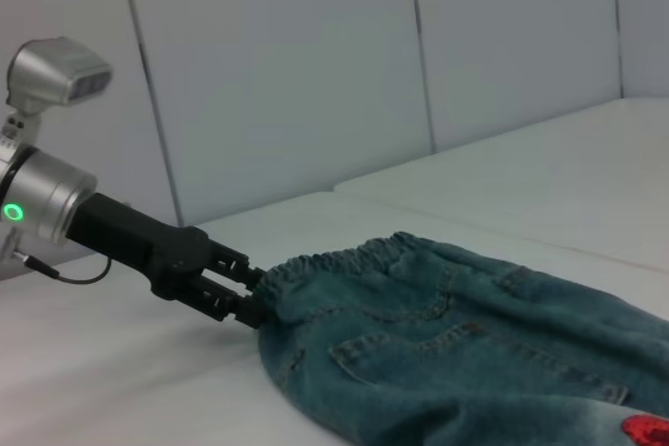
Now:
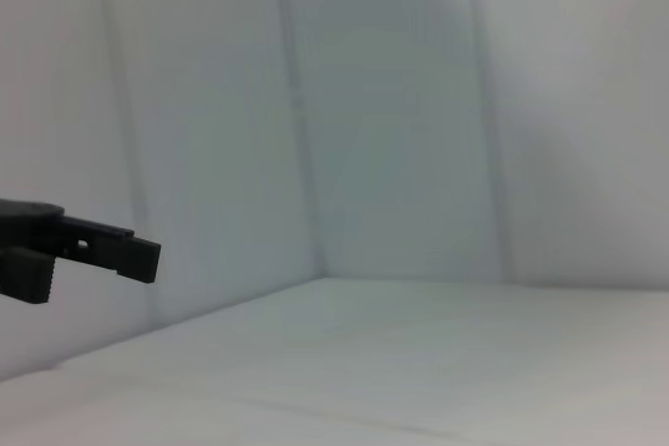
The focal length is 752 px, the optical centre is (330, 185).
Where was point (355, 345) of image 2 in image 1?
[666, 174]
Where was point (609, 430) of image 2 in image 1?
out of view
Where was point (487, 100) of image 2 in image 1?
out of view
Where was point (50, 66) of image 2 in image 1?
out of view
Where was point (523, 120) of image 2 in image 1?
out of view
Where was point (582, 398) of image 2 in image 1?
out of view
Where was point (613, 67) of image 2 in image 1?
out of view
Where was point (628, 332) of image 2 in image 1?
out of view
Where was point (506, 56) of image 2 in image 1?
out of view
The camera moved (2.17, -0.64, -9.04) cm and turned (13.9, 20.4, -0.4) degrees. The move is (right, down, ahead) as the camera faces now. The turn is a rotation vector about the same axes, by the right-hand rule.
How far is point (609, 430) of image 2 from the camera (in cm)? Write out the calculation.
Match in image 1: out of view, so can't triangulate
Estimated depth ≈ 58.7 cm
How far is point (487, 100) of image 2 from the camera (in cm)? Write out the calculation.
Match in image 1: out of view, so can't triangulate
Estimated depth ≈ 108.9 cm
